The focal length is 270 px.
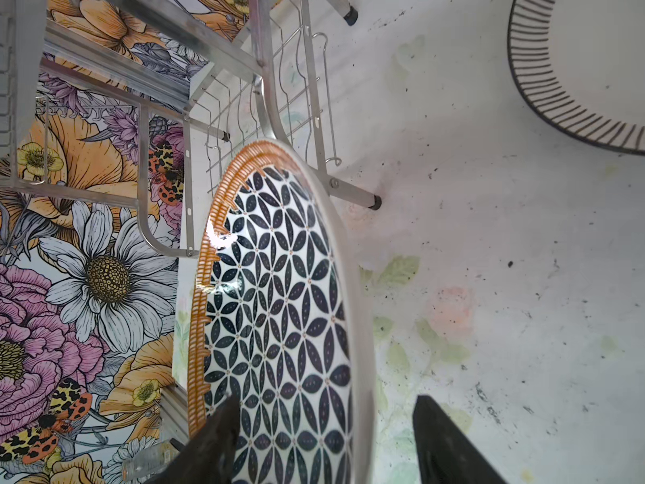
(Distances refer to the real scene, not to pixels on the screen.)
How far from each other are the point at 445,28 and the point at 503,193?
0.169 metres

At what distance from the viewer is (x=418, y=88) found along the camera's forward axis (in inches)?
11.47

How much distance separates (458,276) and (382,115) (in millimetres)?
189

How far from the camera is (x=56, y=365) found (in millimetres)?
570

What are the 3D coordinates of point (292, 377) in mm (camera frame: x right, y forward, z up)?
(-17, 152, -73)

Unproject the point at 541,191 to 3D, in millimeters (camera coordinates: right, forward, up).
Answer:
(174, 214, 37)

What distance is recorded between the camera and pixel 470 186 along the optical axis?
0.249m

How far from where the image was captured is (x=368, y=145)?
0.327 metres

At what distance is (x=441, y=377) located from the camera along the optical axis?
9.91 inches

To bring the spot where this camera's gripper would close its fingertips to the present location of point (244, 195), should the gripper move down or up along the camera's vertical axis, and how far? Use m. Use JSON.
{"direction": "up", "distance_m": 0.083}

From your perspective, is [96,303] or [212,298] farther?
[96,303]

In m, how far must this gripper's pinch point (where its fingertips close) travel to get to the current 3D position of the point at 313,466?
0.058

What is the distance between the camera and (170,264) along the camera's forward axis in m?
0.732

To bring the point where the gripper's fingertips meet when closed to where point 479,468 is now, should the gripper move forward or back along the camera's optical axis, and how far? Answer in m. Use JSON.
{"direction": "back", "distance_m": 0.033}

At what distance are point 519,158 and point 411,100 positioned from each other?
0.124 m

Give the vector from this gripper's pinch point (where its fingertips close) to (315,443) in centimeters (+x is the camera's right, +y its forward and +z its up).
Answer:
(-0.4, 3.8, -3.8)

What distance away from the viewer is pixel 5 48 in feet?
0.570

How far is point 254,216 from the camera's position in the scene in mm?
178

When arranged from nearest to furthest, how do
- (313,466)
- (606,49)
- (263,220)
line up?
(313,466) < (263,220) < (606,49)

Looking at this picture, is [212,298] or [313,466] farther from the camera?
[212,298]

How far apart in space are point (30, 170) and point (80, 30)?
0.280 metres

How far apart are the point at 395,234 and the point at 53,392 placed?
0.765 metres

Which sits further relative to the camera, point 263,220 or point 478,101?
point 478,101

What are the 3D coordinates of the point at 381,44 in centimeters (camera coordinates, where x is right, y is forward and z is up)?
(6.9, 32.6, 21.4)

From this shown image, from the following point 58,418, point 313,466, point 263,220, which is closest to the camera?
point 313,466

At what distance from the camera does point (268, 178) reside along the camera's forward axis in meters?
0.156

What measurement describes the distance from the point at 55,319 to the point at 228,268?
2.053 ft
